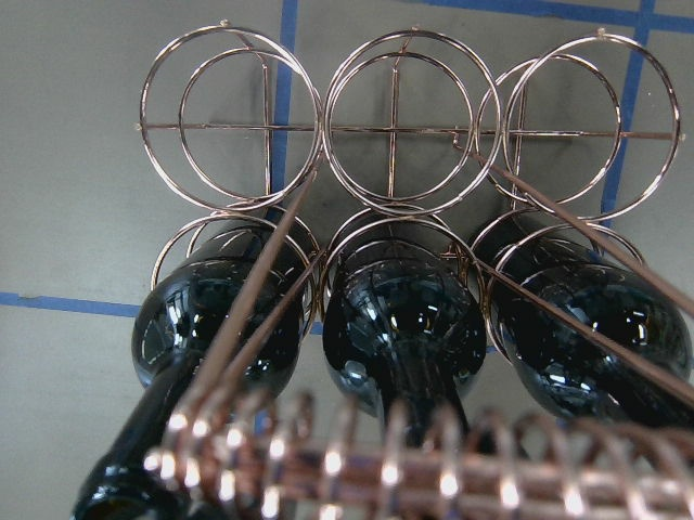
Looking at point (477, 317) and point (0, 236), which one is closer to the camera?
point (477, 317)

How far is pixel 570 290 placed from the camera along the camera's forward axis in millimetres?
216

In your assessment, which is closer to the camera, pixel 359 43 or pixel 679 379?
pixel 679 379

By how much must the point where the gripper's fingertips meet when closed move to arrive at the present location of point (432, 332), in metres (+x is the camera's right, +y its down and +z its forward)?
(0.019, -0.031, 0.032)

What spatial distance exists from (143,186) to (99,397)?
17.3cm

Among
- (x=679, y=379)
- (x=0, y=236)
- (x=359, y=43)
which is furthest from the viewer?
(x=0, y=236)

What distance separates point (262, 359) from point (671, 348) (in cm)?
15.7

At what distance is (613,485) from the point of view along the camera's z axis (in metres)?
0.108

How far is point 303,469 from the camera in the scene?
0.114 m

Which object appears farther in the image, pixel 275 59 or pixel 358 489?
pixel 275 59

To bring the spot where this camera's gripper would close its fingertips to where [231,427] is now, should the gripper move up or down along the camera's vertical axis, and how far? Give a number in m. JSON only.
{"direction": "up", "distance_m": 0.018}

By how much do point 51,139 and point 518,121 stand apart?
0.325 metres

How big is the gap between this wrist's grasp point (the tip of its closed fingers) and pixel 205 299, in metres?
0.091

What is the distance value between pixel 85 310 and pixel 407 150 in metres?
0.268

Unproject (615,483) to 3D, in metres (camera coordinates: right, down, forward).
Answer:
(0.057, 0.049, 0.108)

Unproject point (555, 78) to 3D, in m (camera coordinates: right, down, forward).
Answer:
(0.137, -0.121, 0.338)

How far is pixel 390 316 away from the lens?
0.645 feet

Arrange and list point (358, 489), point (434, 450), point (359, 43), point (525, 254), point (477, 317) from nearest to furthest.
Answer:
1. point (358, 489)
2. point (434, 450)
3. point (477, 317)
4. point (525, 254)
5. point (359, 43)

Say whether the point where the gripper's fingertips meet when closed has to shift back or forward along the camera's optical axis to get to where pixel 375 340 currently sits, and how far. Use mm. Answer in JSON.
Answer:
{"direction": "forward", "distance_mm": 36}

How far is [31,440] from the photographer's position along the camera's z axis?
0.404 m

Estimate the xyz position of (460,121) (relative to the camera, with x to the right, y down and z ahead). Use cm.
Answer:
(7.3, -9.3, 34.4)

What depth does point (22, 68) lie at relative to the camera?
0.340 m

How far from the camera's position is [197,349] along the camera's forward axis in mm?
187

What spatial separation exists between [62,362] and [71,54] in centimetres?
22.8

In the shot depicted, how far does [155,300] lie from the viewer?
211mm

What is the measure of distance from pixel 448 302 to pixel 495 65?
20.9 centimetres

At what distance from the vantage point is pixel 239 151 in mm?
351
